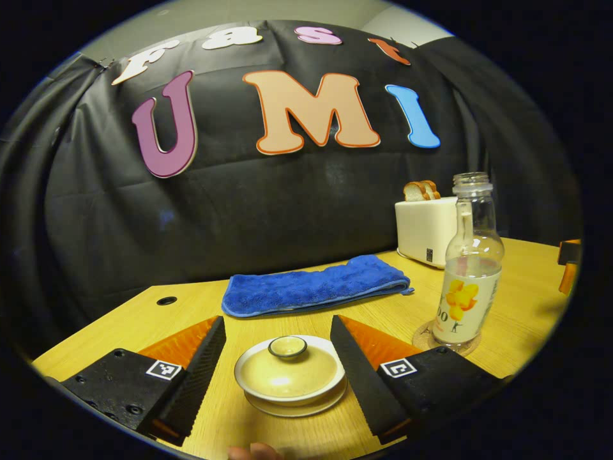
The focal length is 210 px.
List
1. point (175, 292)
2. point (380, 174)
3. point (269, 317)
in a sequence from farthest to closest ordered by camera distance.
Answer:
point (380, 174) → point (175, 292) → point (269, 317)

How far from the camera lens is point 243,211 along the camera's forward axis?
0.486 m

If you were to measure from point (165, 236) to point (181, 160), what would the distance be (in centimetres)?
23.8

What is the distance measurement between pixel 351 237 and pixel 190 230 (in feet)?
1.414

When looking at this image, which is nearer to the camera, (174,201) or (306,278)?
(306,278)

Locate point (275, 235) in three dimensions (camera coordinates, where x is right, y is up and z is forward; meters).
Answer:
(-0.078, -0.016, 0.513)

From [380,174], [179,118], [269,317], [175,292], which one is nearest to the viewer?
[269,317]

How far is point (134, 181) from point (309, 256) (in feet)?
1.819

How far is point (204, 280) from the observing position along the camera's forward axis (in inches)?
19.89

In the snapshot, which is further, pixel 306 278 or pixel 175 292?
pixel 175 292

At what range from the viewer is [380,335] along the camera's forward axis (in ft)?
0.354

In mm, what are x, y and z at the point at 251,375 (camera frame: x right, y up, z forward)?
(-34, -120, 108)

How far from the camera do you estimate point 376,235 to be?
0.555 metres

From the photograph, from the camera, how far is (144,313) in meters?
0.299

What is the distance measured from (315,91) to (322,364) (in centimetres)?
65.7

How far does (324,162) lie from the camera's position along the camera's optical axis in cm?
49.4

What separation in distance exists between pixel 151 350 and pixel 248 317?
9.70 inches

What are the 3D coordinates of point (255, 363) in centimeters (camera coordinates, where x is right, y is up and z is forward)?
(-3.4, -11.5, 12.1)

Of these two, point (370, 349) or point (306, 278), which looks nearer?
point (370, 349)

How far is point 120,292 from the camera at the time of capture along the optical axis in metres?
0.400

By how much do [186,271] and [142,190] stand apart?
11.61 inches

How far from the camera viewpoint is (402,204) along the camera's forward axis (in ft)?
1.617

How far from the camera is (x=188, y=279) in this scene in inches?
19.43
